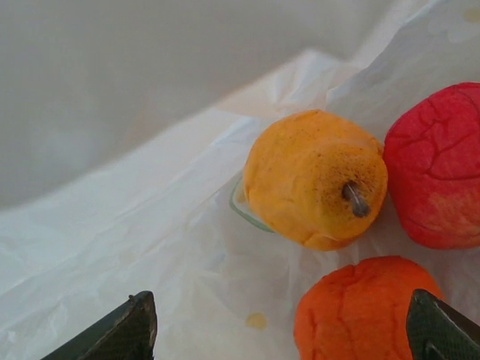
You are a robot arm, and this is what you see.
Q1. Sweeping your eyes across the image from right to left, which do you reach first, the red apple or the yellow-orange pear?
A1. the red apple

Q2. If a detector's box for the red apple landed squarely on the yellow-orange pear, is the box displaced to the left or right of where it belongs?
A2. left

Q3. After a quarter turn clockwise of the image, which of the orange at [360, 324] or the yellow-orange pear lies closer to the right edge?
A3. the yellow-orange pear

